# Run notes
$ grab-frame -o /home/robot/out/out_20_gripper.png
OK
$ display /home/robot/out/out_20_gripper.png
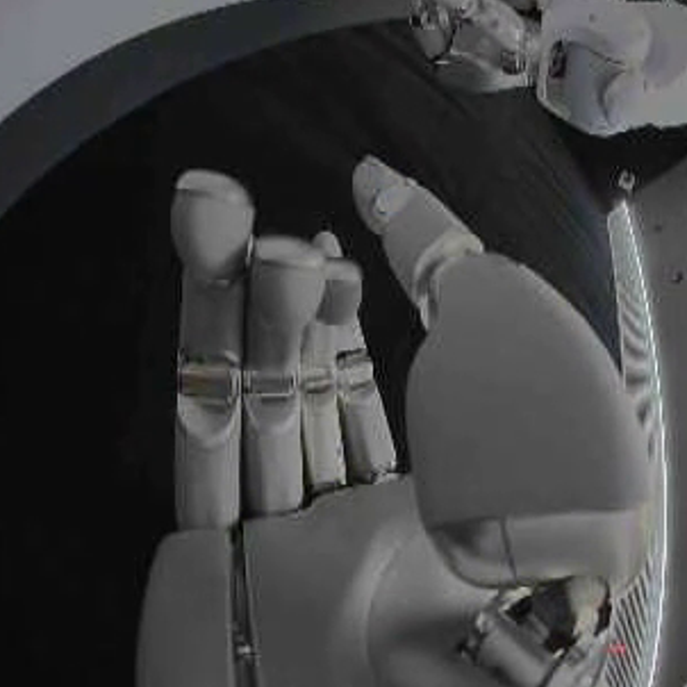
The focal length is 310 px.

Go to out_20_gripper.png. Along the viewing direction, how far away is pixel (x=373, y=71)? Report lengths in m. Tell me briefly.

Pixel (x=373, y=71) sits about 0.96 m away.

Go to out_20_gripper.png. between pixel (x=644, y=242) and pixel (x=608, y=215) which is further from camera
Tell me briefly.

My answer is pixel (x=608, y=215).

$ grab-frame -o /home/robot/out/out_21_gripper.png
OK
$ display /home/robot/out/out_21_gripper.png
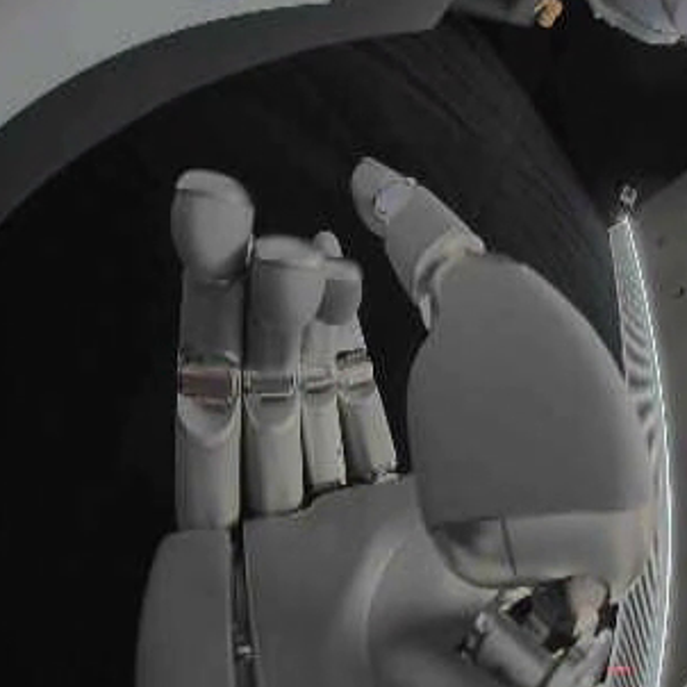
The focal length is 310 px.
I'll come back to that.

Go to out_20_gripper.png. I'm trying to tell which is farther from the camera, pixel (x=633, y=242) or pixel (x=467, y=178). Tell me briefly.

Pixel (x=633, y=242), it's more distant.

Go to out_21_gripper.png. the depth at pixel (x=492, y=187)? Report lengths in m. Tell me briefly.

Roughly 1.18 m.

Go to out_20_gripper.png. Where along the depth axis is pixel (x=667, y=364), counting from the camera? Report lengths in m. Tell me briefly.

Roughly 1.16 m from the viewpoint.

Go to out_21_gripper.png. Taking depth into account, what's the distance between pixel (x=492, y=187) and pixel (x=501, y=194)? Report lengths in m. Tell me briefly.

My estimate is 0.07 m.

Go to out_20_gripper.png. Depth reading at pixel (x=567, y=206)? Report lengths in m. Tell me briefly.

Close to 1.54 m.

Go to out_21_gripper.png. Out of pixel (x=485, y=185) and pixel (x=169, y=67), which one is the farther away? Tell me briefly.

Pixel (x=485, y=185) is more distant.

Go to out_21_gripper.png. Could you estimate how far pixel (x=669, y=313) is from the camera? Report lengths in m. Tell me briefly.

It's 1.27 m away.

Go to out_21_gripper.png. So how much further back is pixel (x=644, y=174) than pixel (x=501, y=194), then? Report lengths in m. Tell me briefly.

About 0.44 m further away.

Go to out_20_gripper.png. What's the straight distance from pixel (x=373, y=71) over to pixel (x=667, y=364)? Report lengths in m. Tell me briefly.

approx 2.06 m

